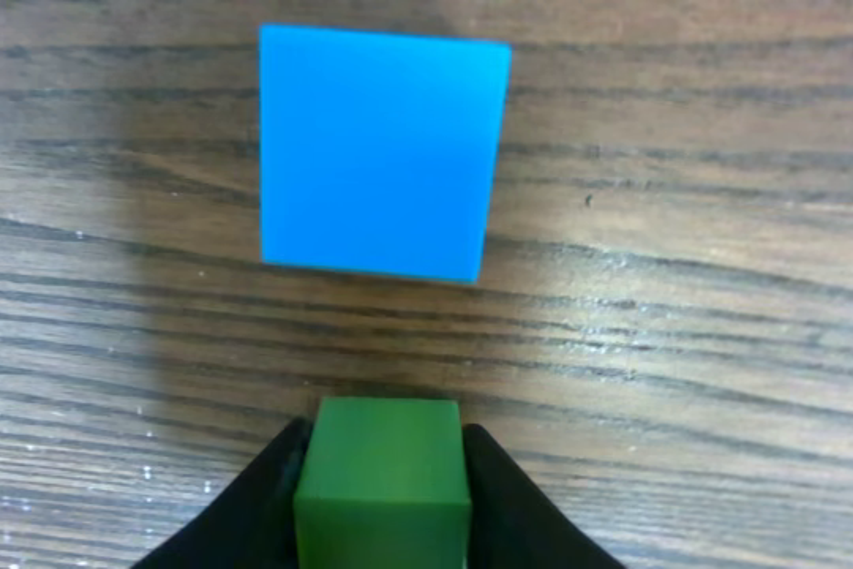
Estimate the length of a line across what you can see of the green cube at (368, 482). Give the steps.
True span ≈ 2.5 cm
Opposite edges: (297, 482), (468, 482)
Span in the image = 468 - 297 = 171 px
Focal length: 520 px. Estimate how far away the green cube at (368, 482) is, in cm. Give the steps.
Distance = focal length · true span / span in the image = 520 · 2.5 / 171 = 7.6 cm
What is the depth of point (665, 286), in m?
0.088
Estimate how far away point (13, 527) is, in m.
0.116
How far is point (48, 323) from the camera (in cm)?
9.7
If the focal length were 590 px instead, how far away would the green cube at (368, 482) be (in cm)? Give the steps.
Distance = focal length · true span / span in the image = 590 · 2.5 / 171 = 8.6 cm
